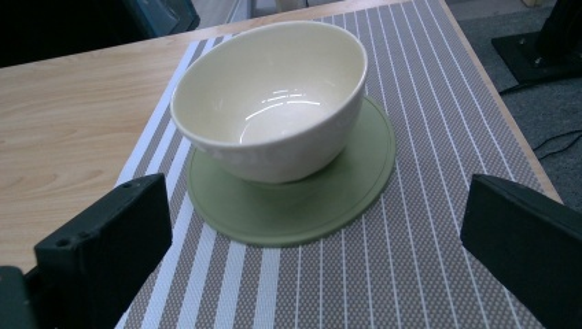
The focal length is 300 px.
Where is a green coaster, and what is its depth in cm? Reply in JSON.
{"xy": [295, 206], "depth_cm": 19.3}
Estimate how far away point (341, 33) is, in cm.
19.2
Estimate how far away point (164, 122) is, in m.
0.29
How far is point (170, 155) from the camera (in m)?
0.26
